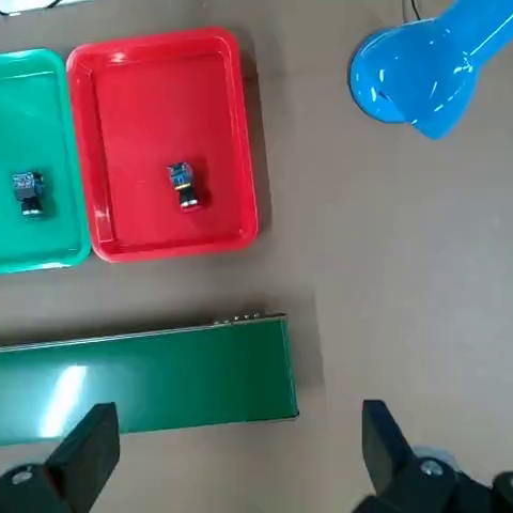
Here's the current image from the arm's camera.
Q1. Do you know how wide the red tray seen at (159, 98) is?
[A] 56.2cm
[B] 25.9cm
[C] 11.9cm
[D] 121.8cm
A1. B

